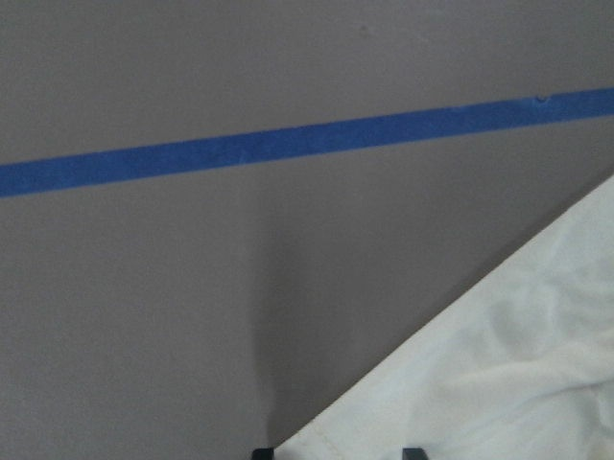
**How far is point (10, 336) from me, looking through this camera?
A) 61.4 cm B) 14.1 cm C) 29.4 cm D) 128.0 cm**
B

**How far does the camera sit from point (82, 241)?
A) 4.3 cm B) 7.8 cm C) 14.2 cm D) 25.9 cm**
C

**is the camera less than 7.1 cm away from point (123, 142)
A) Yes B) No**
B

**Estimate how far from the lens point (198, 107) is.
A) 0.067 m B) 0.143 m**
B

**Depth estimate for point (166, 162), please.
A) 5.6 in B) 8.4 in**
A

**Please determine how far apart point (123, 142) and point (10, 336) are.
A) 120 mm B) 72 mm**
B

